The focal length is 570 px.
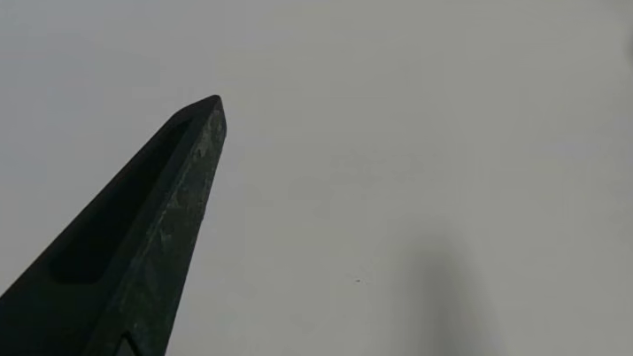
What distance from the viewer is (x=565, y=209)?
0.203 metres

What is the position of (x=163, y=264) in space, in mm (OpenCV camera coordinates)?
(-23, 13, 93)

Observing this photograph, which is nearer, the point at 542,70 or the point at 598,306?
the point at 598,306

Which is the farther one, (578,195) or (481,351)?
(578,195)

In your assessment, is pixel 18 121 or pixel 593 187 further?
pixel 18 121

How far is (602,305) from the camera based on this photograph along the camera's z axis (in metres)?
0.178

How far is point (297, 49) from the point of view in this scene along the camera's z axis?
283mm

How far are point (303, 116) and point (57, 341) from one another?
0.188m

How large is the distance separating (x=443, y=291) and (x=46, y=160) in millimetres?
172

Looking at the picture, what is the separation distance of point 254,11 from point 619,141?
0.641 feet

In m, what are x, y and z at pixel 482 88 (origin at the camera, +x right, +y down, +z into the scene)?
(0.076, -0.041, 0.250)

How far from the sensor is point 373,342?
18.2 centimetres

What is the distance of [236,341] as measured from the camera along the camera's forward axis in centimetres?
18.9

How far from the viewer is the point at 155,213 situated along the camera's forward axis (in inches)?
3.55

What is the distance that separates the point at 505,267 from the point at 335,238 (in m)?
0.060

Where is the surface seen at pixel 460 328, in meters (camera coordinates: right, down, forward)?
(0.046, 0.047, 0.180)

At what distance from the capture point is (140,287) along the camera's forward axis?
85 millimetres

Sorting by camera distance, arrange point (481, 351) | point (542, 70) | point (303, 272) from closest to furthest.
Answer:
point (481, 351)
point (303, 272)
point (542, 70)

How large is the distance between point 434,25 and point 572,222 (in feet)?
0.433

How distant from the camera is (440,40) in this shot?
275 mm

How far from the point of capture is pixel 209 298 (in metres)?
0.200

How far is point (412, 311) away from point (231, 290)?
6.1 centimetres

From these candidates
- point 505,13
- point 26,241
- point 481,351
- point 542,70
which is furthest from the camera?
point 505,13
